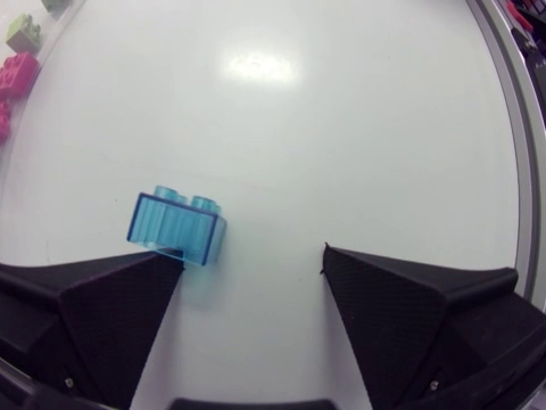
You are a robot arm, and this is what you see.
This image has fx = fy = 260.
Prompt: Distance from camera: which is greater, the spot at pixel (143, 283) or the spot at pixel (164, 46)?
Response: The spot at pixel (164, 46).

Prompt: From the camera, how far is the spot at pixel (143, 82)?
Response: Roughly 123 millimeters.

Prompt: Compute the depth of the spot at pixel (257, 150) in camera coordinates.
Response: Roughly 122 millimeters.

